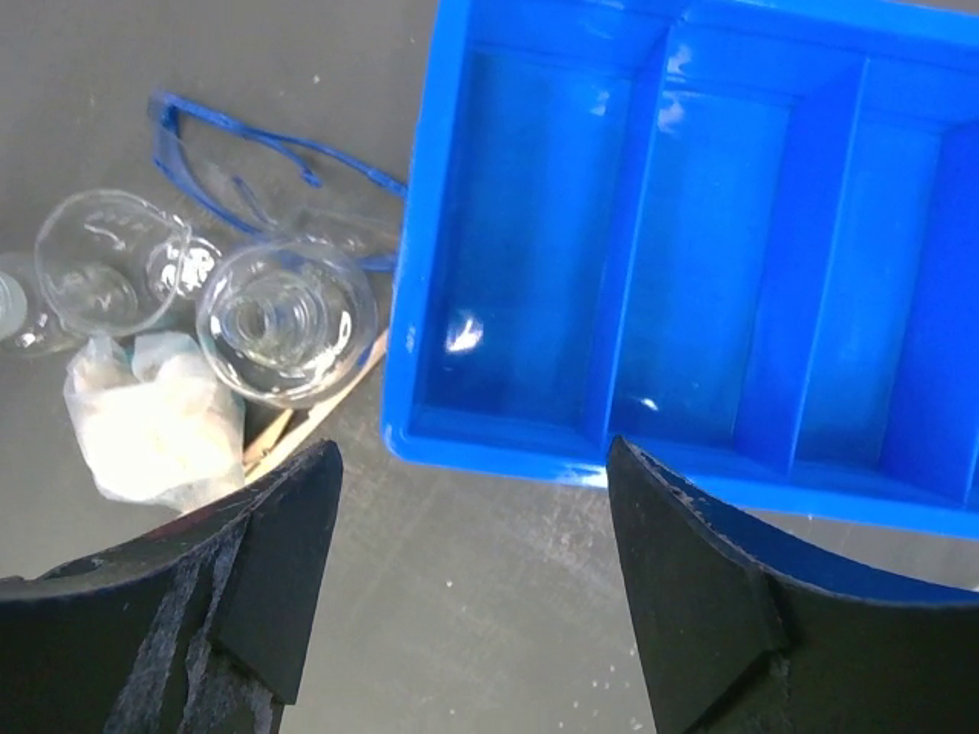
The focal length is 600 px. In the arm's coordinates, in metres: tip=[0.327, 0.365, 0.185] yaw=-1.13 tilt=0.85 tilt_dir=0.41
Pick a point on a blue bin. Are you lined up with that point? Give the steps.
Blue bin: at (692, 230)
Where the gripper would land, going straight down: (469, 404)
Offset right in the image ≈ 0.114 m
Offset up in the image ≈ 0.091 m
Image right, in the arm's axes = (cos(yaw), sin(yaw)) = (cos(-1.13), sin(-1.13)) = (0.427, -0.904)
Image up, in the arm's axes = (-sin(yaw), cos(yaw)) = (0.904, 0.427)
Move = offset right · image right + offset up · image up = 0.114 · (0.427, -0.904) + 0.091 · (0.904, 0.427) = (0.131, -0.064) m
Target = tip + move = (0.327, 0.365) + (0.131, -0.064) = (0.458, 0.301) m
Length of the move = √(0.131² + (-0.064)²) = 0.146 m
Lined up (within 0.02 m)? 0.146 ≥ 0.02, so no
